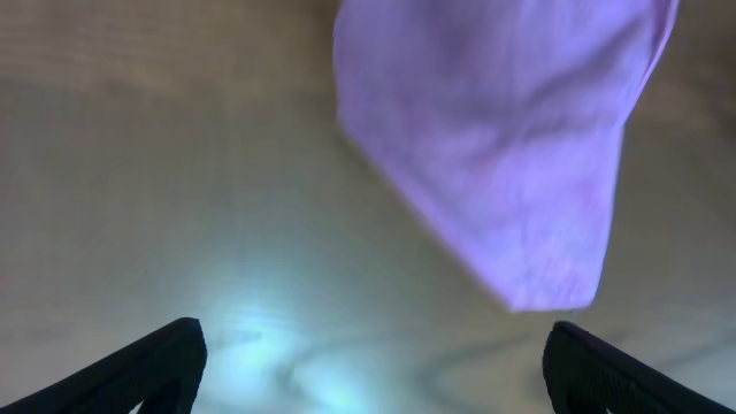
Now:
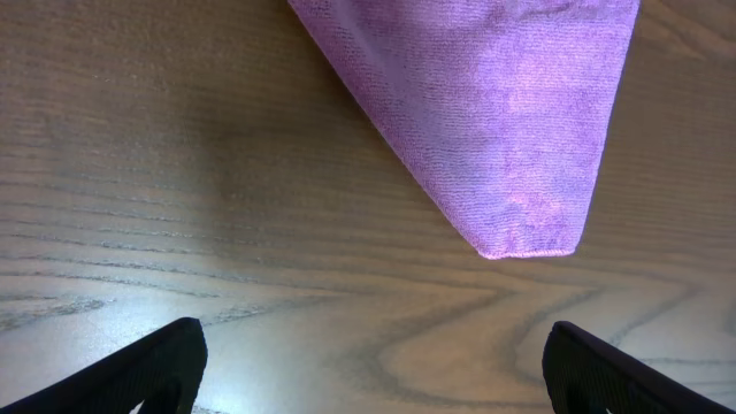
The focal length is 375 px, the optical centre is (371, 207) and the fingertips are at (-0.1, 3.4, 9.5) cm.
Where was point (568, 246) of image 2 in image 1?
[583, 299]
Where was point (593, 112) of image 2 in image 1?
[597, 192]
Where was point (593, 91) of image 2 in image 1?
[595, 178]
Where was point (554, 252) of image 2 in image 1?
[571, 304]
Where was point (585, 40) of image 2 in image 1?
[582, 143]
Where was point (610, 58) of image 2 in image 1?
[604, 153]
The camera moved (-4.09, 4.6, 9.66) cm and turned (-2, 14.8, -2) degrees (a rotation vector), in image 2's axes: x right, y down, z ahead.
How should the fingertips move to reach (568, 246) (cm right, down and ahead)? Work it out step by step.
In image 1: (583, 299)
Lens distortion: small
With the camera's turn undone = (583, 299) rotated by (2, -14.8, 2) degrees = (466, 282)
Shift in x = 466 - 568 = -102 px
Pixels from centre = 466 - 371 = 95 px
Depth = (focal length * move right - pixels from centre * move ahead) / shift = (375 * (-4.09) - 95 * 9.66) / (-102) = (-1533.75 - 917.7) / (-102) = -2451.45 / (-102) = 24.0 cm
Right of the camera ~ 12.8 cm
Down from the camera ~ 2.5 cm
Offset = (right, down, depth) - fingertips = (12.8, 2.5, 24.0) - (-0.1, 3.4, 9.5) = (12.9, -0.9, 14.5) cm
Would closing now pinch that exact spot? no
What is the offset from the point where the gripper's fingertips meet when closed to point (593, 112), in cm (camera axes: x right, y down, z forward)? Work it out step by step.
In image 1: (597, 192)
Lens distortion: small
With the camera's turn undone = (597, 192) rotated by (2, -14.8, 2) degrees = (481, 187)
Shift in x = 481 - 593 = -112 px
Pixels from centre = 481 - 371 = 110 px
Depth = (focal length * move right - pixels from centre * move ahead) / shift = (375 * (-4.09) - 110 * 9.66) / (-112) = (-1533.75 - 1062.6) / (-112) = -2596.35 / (-112) = 23.2 cm
Right of the camera ~ 14.0 cm
Down from the camera ~ -5.9 cm
Offset = (right, down, depth) - fingertips = (14.0, -5.9, 23.2) - (-0.1, 3.4, 9.5) = (14.1, -9.3, 13.7) cm
Would closing now pinch that exact spot? no
